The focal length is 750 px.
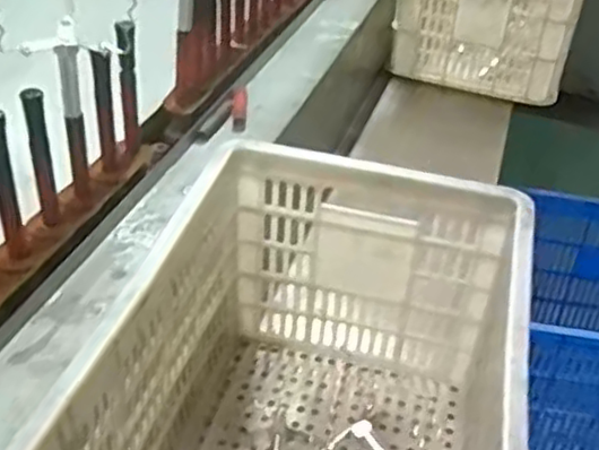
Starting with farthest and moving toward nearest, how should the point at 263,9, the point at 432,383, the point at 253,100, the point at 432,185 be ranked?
the point at 263,9 → the point at 253,100 → the point at 432,383 → the point at 432,185

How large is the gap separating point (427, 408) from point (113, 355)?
0.404 m

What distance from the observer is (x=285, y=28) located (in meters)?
1.215

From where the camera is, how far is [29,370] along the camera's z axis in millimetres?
631

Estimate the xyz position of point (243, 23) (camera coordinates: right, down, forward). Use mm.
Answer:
(-84, -306, 1146)

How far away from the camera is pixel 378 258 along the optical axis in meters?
0.781

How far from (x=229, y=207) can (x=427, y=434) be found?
317 millimetres

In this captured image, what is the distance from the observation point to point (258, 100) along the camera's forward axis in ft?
3.307

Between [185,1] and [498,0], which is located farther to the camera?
[498,0]

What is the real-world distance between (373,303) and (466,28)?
82.6 cm

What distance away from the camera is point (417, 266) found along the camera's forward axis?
2.543ft

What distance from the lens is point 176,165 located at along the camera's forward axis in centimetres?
88.2

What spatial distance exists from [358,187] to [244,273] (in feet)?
0.582

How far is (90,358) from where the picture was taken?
0.519 meters

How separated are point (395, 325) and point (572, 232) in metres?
1.110

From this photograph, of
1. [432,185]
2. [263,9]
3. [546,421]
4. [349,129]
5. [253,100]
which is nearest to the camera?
[432,185]

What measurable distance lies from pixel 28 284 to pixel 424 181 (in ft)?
1.207

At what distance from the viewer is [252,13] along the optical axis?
1177mm

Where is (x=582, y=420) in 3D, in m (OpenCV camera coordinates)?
(0.593, 0.410, 1.527)

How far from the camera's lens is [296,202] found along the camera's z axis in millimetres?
769

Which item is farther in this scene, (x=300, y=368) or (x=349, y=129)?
(x=349, y=129)

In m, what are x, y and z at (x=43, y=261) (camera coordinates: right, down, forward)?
(-0.228, 0.033, 0.701)

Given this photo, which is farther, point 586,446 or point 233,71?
point 586,446
